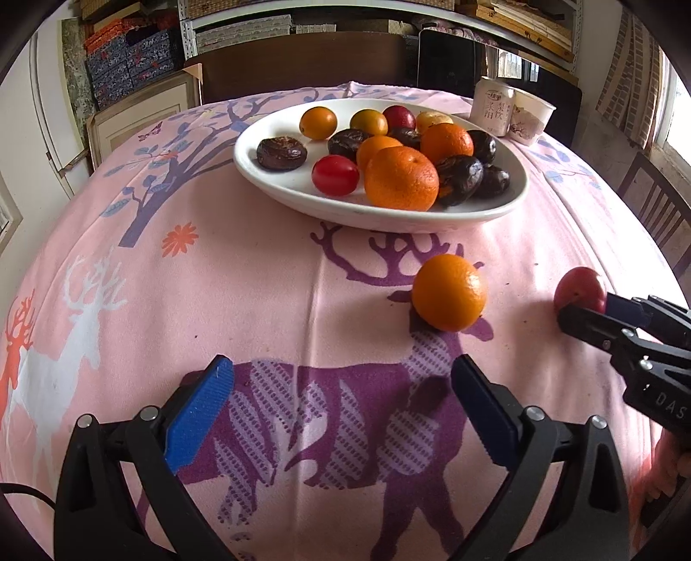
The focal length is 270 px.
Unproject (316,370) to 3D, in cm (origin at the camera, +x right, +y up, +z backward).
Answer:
(-1.1, -3.9, -11.6)

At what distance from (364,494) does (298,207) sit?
0.152m

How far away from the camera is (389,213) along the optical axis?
0.124m

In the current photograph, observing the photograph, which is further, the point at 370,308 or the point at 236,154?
the point at 236,154

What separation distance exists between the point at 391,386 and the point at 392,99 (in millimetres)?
450

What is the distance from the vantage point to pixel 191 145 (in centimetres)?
27.4

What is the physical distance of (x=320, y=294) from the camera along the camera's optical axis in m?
0.140

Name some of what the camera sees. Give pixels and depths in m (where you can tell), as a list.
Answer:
- chair [655,207]
- white oval plate [277,181]
- loose orange [450,291]: 0.107 m

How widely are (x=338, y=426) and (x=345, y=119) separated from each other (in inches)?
12.17

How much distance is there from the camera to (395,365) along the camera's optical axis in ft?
0.386

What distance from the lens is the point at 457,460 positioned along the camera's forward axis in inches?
3.52

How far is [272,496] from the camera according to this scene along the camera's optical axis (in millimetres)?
81

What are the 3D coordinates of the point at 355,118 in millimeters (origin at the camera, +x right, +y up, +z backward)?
(13, 156, -216)

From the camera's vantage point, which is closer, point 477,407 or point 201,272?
point 477,407

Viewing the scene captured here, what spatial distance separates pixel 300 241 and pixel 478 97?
1.172 ft

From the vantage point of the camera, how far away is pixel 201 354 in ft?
0.387

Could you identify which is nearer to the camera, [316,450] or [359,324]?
[316,450]

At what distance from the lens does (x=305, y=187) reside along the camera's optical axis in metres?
0.187
